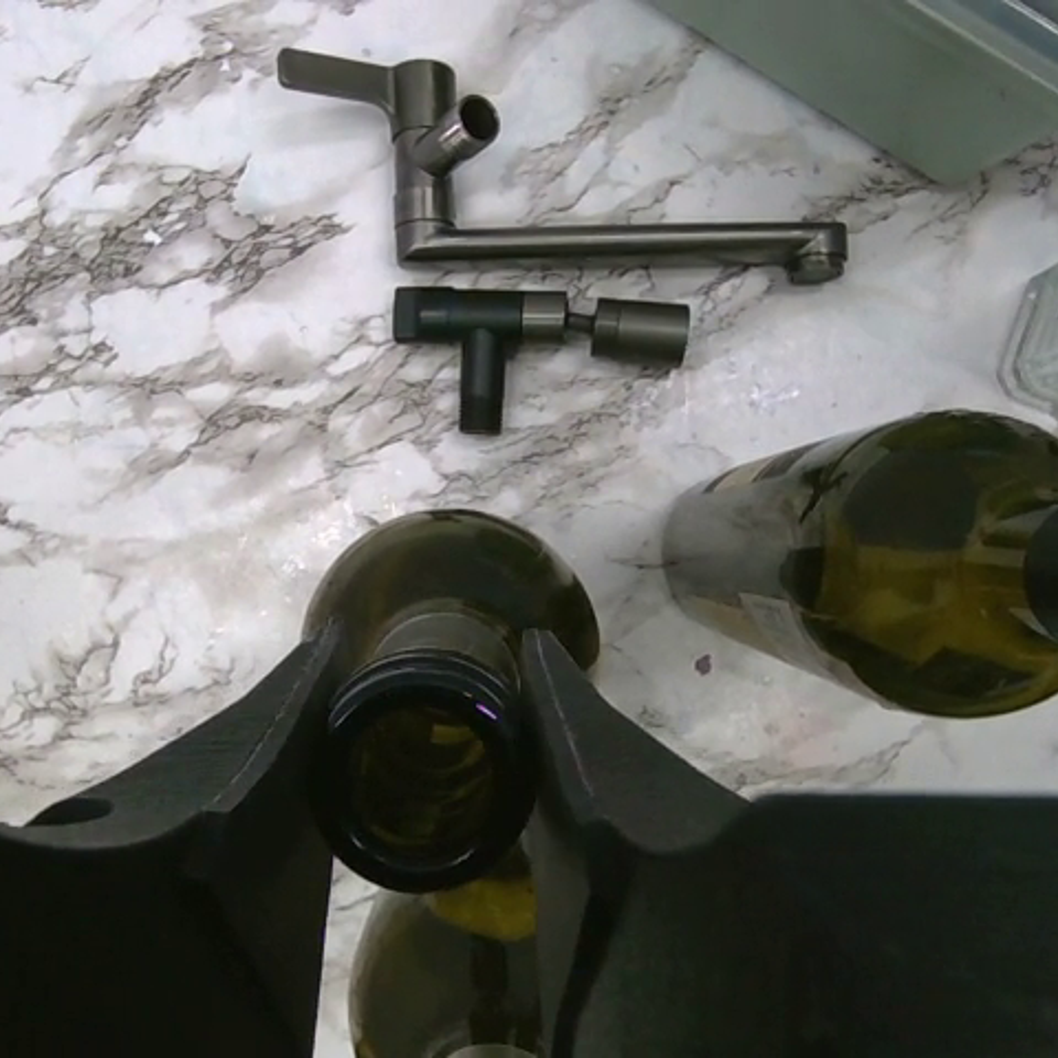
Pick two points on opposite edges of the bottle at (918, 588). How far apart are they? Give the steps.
Physical span ≈ 6.7 cm
Edge pixels: (918, 417), (918, 710)
Apparent span = 710 − 417 = 293 px
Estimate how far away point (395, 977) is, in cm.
19.4
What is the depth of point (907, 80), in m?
0.325
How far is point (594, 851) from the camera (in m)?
0.067
